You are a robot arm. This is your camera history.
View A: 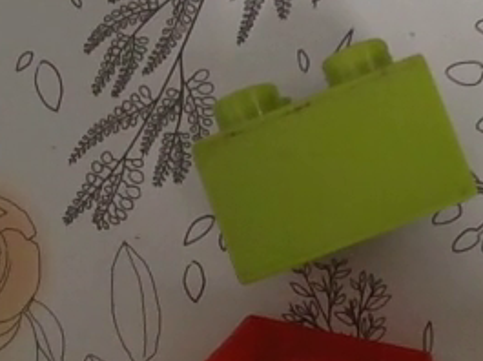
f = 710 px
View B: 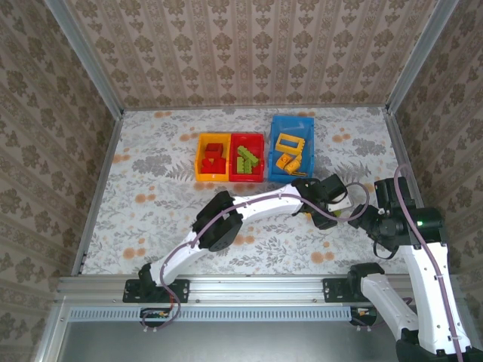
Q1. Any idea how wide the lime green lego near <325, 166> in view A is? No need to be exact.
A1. 2 cm

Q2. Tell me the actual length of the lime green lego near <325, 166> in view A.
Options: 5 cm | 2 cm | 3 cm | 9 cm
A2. 3 cm

